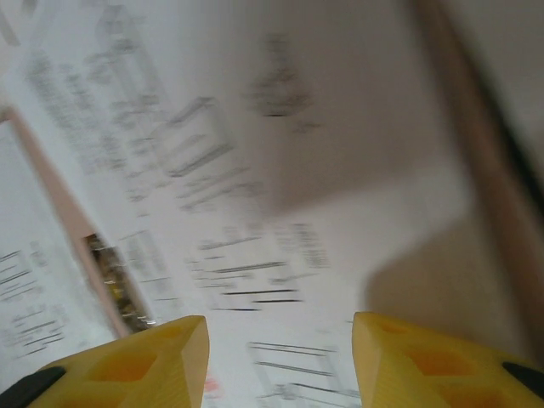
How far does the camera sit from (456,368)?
0.067 m

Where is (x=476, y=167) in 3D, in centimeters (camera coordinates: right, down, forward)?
(4.2, -0.8, 6.8)

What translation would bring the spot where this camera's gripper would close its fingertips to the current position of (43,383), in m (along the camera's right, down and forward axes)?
(-0.043, -0.003, -0.034)

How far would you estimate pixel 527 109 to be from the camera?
0.197ft

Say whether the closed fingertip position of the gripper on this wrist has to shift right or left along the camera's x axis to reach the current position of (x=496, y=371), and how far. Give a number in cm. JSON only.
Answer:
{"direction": "right", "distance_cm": 3.8}

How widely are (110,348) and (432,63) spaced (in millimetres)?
89

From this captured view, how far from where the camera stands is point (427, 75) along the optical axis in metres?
0.067

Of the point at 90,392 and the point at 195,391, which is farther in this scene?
the point at 195,391

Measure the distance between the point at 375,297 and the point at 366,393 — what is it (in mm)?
25

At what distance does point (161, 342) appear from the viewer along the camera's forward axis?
0.074 m

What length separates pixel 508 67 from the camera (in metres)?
0.060

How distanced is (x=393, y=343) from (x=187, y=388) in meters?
0.046

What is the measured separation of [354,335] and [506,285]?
38 millimetres

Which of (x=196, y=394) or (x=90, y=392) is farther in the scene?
(x=196, y=394)

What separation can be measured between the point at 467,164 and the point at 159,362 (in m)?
0.074

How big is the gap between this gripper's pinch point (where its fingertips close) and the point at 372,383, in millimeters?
28

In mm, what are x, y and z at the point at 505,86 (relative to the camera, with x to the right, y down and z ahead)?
(43, -22, 61)

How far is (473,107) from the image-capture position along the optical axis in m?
0.065

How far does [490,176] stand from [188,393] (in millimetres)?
80

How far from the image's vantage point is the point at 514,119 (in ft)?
0.202

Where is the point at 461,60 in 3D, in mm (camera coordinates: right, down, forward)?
(36, -28, 63)

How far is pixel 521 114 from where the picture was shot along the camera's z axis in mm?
61

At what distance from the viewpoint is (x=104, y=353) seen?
0.228 feet
